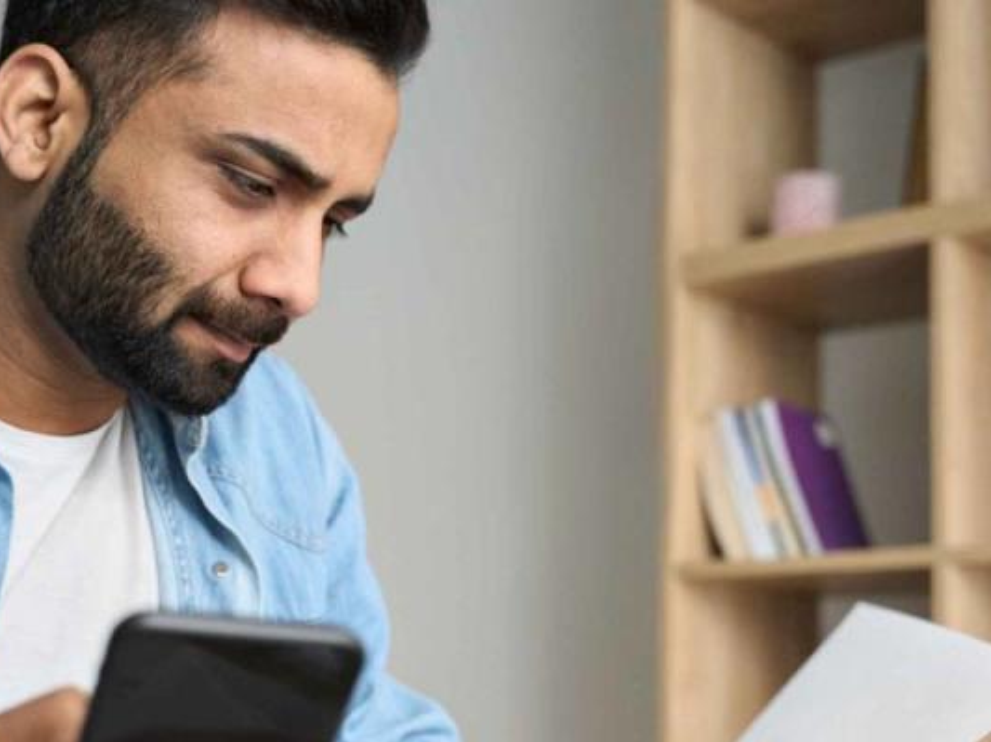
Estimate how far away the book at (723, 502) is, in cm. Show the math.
Edges: (703, 428), (739, 561)
True span ~ 16.8 cm
Apparent span = sqrt((739 - 703)**2 + (561 - 428)**2) = 138 px
Focal length ~ 1950 px
Distance = focal length * true span / apparent span = 1950 * 16.8 / 138 = 237.4 cm
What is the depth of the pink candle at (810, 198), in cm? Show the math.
Edges: (772, 202), (840, 202)
True span ~ 8.3 cm
Apparent span = 840 - 772 = 68 px
Distance = focal length * true span / apparent span = 1950 * 8.3 / 68 = 238.0 cm
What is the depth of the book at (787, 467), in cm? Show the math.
Edges: (761, 399), (811, 556)
True span ~ 19.8 cm
Apparent span = sqrt((811 - 761)**2 + (556 - 399)**2) = 165 px
Distance = focal length * true span / apparent span = 1950 * 19.8 / 165 = 234.0 cm
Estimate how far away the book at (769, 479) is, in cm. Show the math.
Edges: (748, 404), (792, 557)
True span ~ 19.1 cm
Apparent span = sqrt((792 - 748)**2 + (557 - 404)**2) = 159 px
Distance = focal length * true span / apparent span = 1950 * 19.1 / 159 = 234.2 cm
